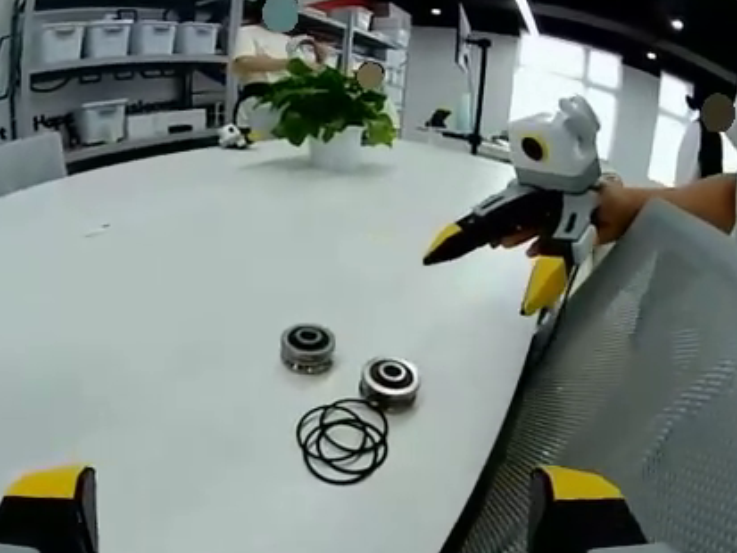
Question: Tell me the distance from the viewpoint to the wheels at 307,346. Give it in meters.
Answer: 0.273 meters

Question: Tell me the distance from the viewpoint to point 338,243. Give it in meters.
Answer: 0.520 meters

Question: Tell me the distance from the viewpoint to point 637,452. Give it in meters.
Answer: 0.133 meters

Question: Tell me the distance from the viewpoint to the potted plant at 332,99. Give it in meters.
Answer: 0.884 meters

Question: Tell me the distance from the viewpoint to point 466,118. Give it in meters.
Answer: 2.193 meters

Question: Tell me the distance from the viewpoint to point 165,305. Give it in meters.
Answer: 0.332 meters

